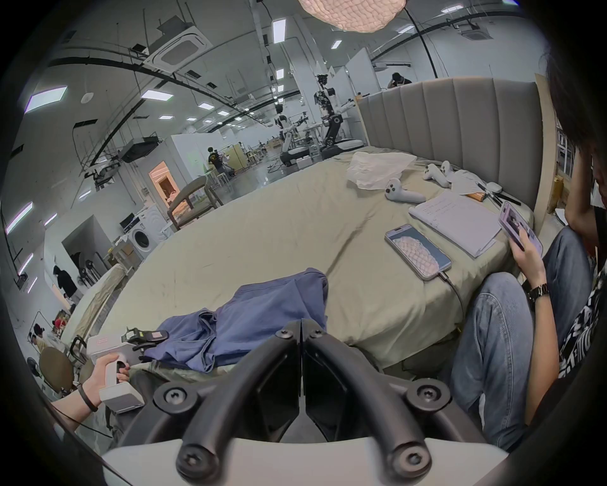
Give the depth of the spot at pixel x=233, y=291 relative to the camera. -> approx. 41.9 cm
Which object lies further away from the lens, the spot at pixel x=378, y=247 or the white controller seen at x=402, y=194? If it isn't there, say "None". -> the white controller seen at x=402, y=194
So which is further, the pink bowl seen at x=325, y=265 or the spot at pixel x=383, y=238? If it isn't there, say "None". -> None
Which is at a greater distance from the camera, the phone seen at x=417, y=252 or the spot at pixel x=419, y=221? If it isn't there, say "None". -> the spot at pixel x=419, y=221
Where in the image do you see a notebook, and how far from the camera (in centimeters)? If it isn't there, say "None". -> x=456, y=220, 31.7 cm
